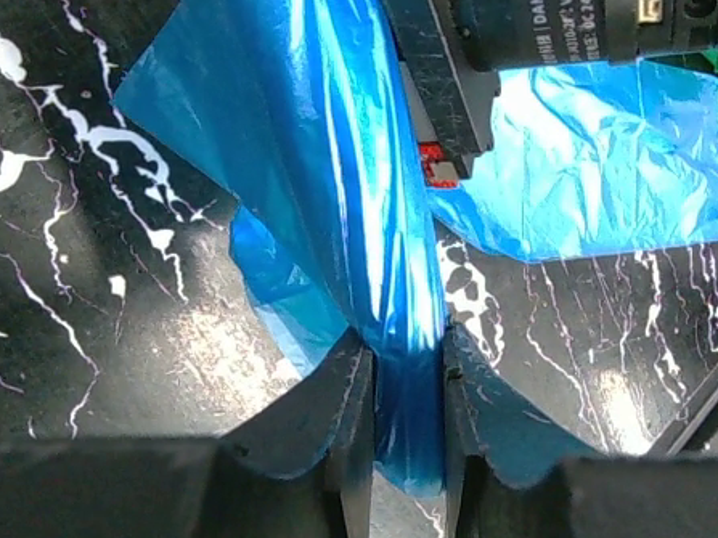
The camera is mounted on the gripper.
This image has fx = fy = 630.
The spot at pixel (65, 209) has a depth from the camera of 8.2 in.
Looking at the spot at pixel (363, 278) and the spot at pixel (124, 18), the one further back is the spot at pixel (124, 18).
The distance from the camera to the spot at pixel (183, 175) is 8.9 in.
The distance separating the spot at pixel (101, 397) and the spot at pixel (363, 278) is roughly 5.4 in.
